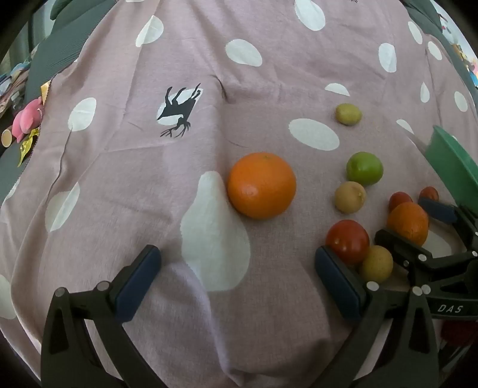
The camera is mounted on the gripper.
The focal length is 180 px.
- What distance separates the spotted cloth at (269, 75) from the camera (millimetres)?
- 232 millimetres from the camera.
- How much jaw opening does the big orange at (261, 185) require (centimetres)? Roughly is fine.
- I'd estimate 4 centimetres.
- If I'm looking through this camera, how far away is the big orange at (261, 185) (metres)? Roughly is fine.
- That's 0.10 metres.
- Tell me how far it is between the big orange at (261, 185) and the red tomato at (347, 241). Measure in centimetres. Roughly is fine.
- I'd say 6 centimetres.
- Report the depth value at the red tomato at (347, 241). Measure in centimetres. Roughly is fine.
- It's roughly 9 centimetres from the lens.
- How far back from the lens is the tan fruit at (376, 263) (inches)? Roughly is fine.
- The tan fruit at (376, 263) sits about 3 inches away.
